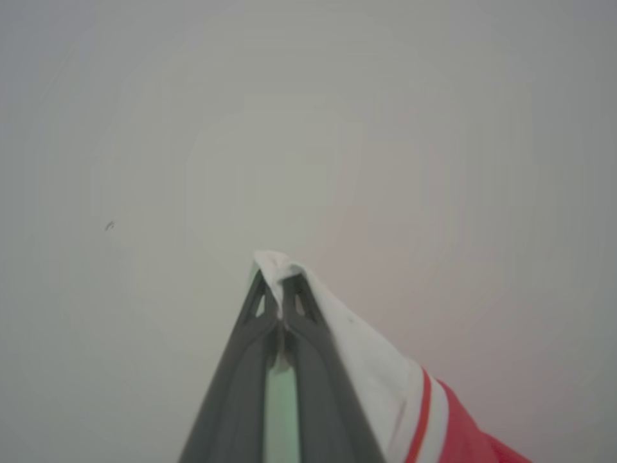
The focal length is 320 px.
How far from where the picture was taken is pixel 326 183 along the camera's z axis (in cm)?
29.3

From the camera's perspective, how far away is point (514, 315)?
309mm

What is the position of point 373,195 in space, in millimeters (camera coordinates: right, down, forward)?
(58, -33, 295)

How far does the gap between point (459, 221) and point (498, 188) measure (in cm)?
5.1

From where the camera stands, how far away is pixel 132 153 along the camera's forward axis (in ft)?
0.932

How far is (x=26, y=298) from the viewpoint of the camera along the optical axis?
0.259 m

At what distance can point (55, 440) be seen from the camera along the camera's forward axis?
253 millimetres

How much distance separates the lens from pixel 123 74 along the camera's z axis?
0.938ft

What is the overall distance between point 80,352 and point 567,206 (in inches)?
18.33

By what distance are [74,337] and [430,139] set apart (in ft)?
1.219

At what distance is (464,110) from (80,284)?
38.9 centimetres

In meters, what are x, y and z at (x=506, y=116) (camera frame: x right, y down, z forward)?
(0.183, -0.107, 0.301)

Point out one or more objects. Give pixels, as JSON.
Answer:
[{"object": "garment", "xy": [388, 379]}]

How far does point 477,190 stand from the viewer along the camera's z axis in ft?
0.998

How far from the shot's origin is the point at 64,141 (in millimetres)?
273
